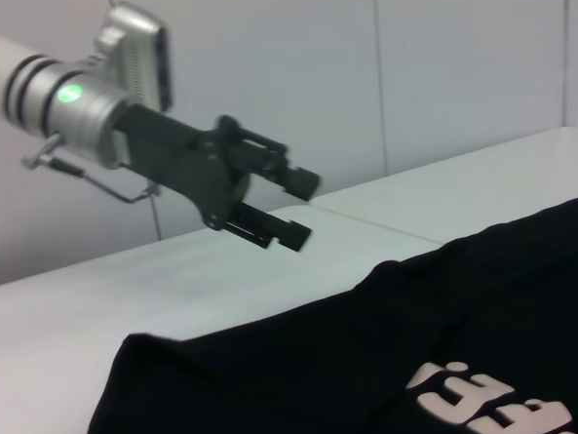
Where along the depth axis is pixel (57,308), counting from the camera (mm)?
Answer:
About 588 mm from the camera.
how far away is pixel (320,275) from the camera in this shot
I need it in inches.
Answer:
Close to 22.9 in.
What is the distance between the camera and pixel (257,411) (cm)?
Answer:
36.8 cm.
